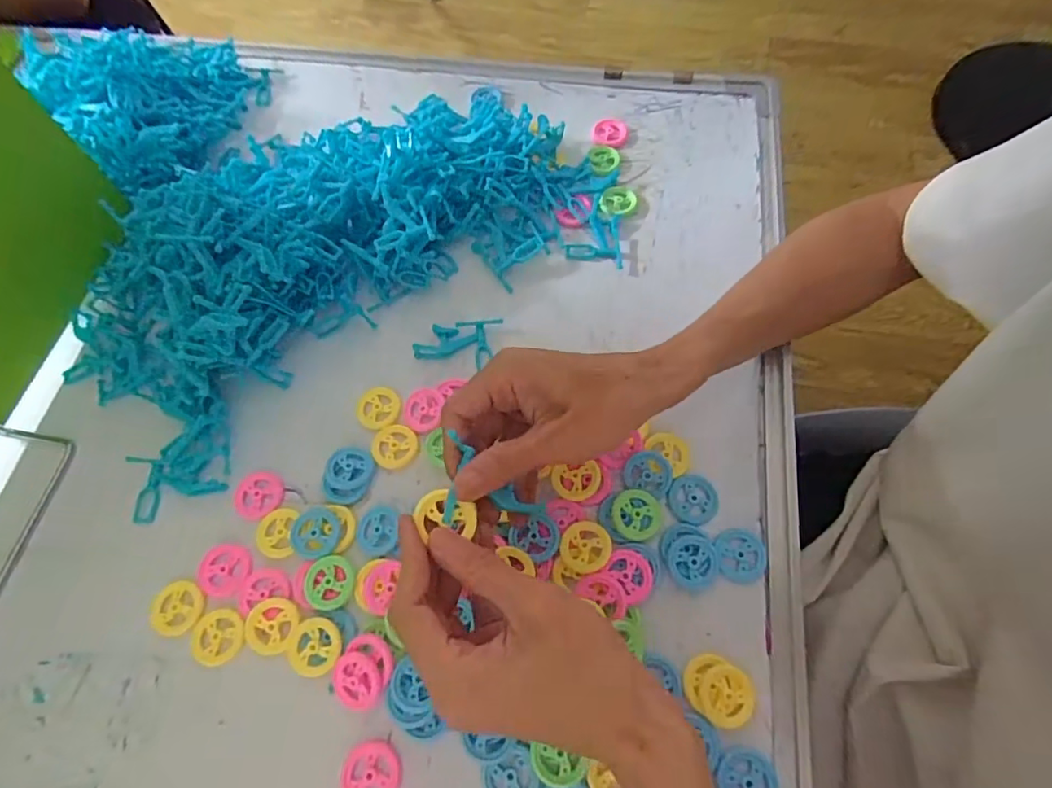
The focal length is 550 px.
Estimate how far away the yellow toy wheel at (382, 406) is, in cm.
36.9
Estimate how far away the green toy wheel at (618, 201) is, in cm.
43.5
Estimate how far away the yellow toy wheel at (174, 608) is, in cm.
31.8
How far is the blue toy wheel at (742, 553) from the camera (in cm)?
32.0
